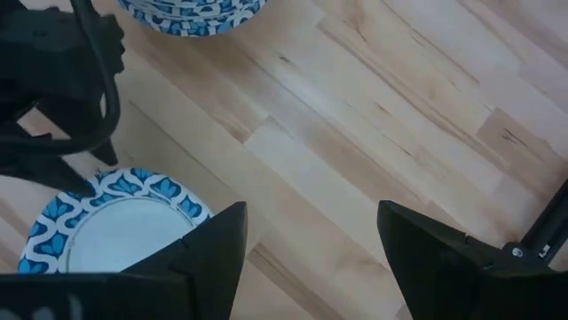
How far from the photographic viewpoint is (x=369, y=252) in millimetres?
298

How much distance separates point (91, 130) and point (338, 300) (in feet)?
0.922

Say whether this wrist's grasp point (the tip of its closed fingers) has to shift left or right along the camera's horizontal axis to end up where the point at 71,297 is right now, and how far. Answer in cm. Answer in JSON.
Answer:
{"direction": "left", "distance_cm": 3.7}

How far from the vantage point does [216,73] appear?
1.035 ft

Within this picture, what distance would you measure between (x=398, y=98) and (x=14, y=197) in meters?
0.421

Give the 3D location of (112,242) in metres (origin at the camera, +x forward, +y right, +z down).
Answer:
(0.255, -0.154, 0.072)

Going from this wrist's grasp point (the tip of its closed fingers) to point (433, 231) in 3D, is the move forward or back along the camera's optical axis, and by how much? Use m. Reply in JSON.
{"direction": "back", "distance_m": 0.032}

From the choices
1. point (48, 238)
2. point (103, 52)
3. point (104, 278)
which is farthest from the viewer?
point (48, 238)

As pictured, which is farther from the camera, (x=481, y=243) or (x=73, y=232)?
(x=73, y=232)

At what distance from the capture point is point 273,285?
0.962ft

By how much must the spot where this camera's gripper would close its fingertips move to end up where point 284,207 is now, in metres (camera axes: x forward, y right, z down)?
(0.192, -0.010, 0.030)

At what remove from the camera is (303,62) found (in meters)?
0.319

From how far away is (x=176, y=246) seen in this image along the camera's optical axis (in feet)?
0.229

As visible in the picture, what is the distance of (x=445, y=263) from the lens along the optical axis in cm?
6.9

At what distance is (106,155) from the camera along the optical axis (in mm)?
265

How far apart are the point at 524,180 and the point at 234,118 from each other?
321mm

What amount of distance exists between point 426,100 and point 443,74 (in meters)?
0.037

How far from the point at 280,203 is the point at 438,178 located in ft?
0.563

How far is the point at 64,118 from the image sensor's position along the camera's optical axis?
0.778 ft

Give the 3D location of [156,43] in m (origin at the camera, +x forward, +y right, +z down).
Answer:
(0.318, -0.142, -0.131)

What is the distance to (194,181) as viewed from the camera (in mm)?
303

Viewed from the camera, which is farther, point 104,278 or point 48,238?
point 48,238

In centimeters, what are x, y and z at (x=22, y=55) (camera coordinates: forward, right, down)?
(16.3, -14.9, -6.0)

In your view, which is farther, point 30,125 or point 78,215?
point 30,125

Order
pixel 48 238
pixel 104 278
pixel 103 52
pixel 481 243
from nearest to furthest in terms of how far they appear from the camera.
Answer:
pixel 104 278 < pixel 481 243 < pixel 103 52 < pixel 48 238

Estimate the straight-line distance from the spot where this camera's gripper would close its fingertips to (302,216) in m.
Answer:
0.196

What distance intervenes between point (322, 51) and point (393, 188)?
169 mm
